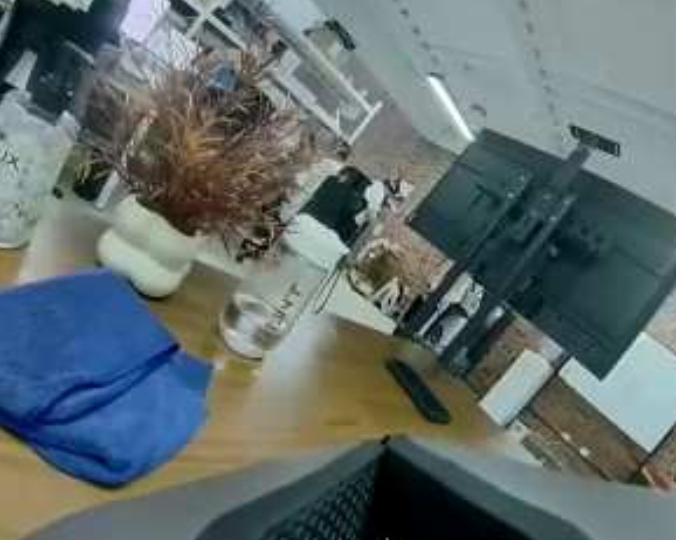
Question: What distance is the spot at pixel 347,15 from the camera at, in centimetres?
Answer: 332.0

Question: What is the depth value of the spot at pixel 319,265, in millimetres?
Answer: 355

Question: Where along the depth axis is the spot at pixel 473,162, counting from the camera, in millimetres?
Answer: 1606

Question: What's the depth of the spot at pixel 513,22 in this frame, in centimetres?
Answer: 208.7

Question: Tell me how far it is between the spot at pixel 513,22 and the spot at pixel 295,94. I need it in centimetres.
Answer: 204.6

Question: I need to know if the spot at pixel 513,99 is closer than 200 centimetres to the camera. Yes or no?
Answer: no

